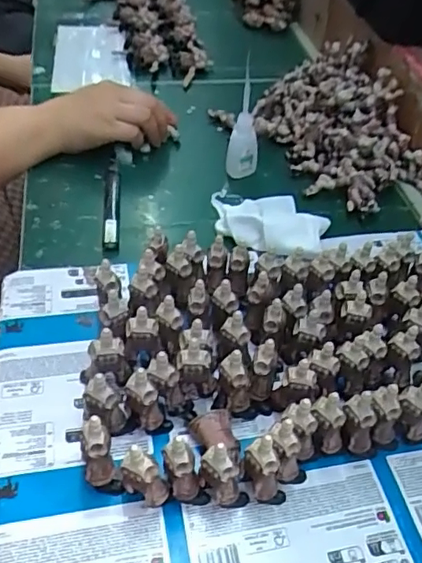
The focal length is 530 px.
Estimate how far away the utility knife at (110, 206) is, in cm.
54.6
